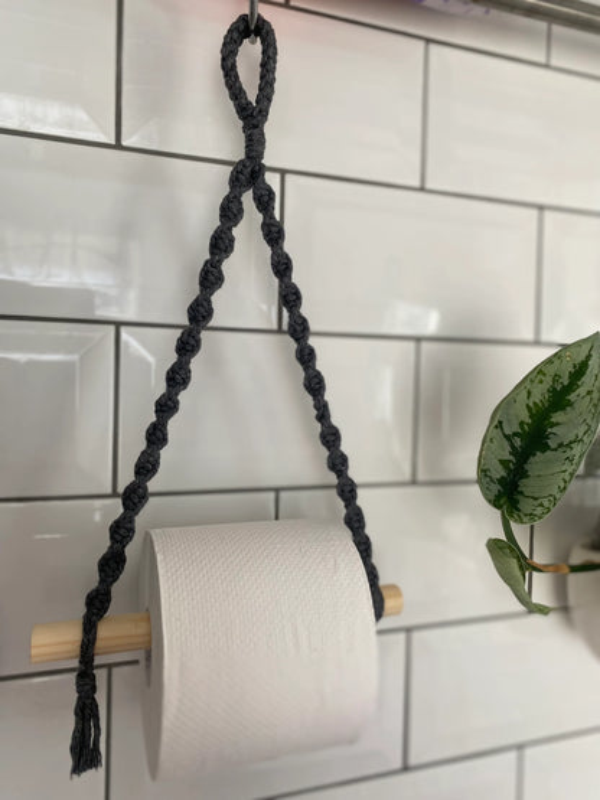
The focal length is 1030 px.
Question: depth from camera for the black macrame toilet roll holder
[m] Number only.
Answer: 0.446

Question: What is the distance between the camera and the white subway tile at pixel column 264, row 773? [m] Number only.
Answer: 0.510

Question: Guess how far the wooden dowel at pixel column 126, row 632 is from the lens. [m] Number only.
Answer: 0.432

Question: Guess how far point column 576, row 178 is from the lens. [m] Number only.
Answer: 0.573

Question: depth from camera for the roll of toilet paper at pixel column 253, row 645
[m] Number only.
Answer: 0.423

